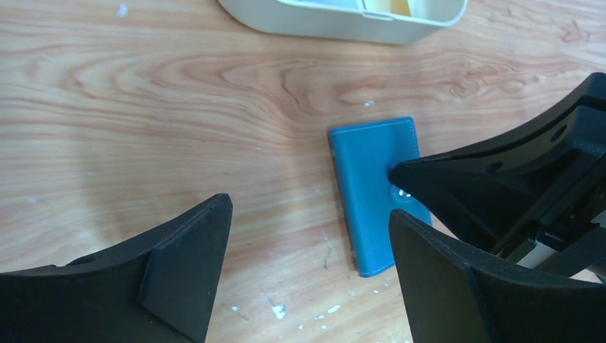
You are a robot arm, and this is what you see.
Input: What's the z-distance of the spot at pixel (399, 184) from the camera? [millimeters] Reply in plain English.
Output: The spot at pixel (399, 184) sits 217 mm from the camera.
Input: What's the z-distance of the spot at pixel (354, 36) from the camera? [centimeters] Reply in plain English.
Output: In camera coordinates, the spot at pixel (354, 36) has a depth of 21.5 cm.
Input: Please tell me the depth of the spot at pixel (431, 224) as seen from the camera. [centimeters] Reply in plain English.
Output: In camera coordinates, the spot at pixel (431, 224) has a depth of 24.8 cm.
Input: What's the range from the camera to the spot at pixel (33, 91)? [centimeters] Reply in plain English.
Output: In camera coordinates, the spot at pixel (33, 91) has a depth of 14.1 cm.
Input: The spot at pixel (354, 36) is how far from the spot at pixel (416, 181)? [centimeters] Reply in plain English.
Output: The real-world distance between the spot at pixel (416, 181) and the spot at pixel (354, 36) is approximately 10.9 cm.
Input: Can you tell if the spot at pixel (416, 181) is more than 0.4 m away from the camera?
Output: no
